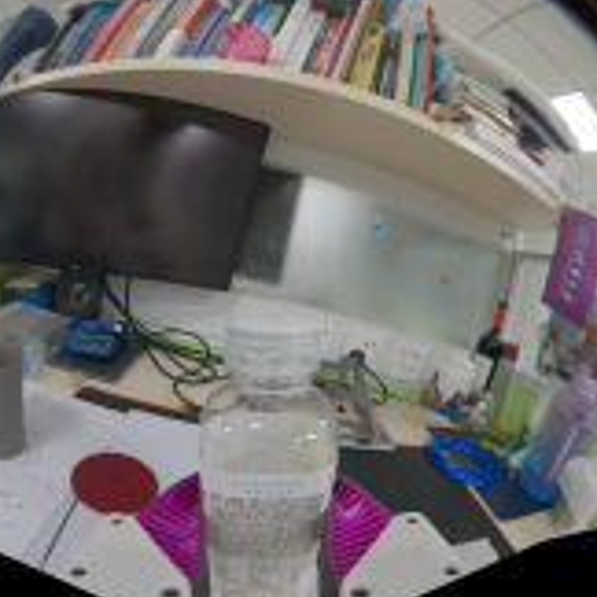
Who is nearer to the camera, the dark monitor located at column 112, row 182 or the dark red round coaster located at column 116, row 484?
Pretty sure it's the dark red round coaster.

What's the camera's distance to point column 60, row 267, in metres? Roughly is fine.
About 0.44 m.

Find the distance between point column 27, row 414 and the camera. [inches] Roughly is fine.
It's roughly 10 in from the lens.

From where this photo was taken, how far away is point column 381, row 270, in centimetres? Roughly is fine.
That's 69 cm.

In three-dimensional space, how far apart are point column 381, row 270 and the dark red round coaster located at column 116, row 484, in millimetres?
Around 623 mm.

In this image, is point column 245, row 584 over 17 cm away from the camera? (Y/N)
N.

